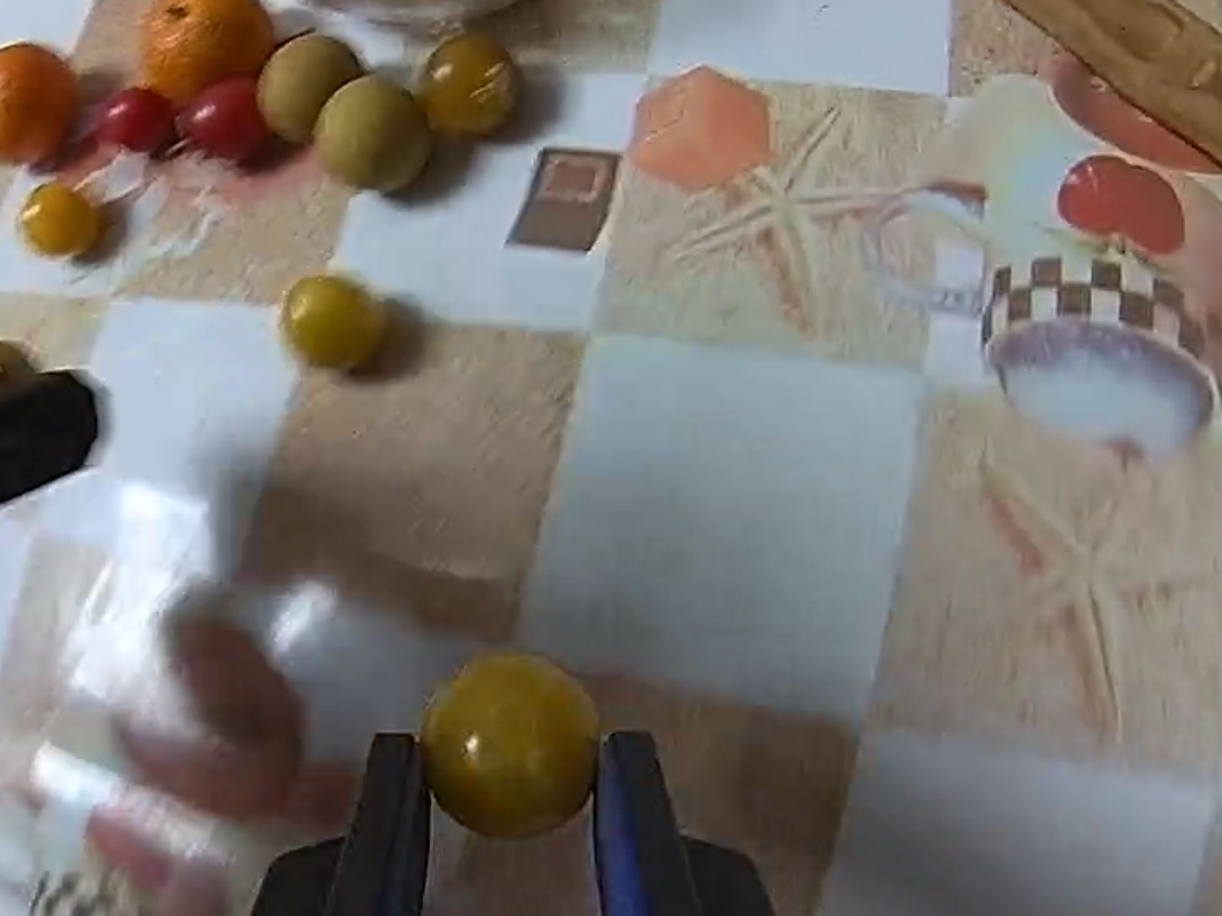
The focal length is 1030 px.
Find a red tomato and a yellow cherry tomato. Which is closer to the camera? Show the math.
Red tomato: pixel (228, 126), depth ~ 23.4 cm
Yellow cherry tomato: pixel (507, 737), depth ~ 12.0 cm
Compare the depths: 12.0 < 23.4
Closer: yellow cherry tomato
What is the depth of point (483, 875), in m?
0.184
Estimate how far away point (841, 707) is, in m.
0.169
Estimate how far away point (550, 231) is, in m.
0.212
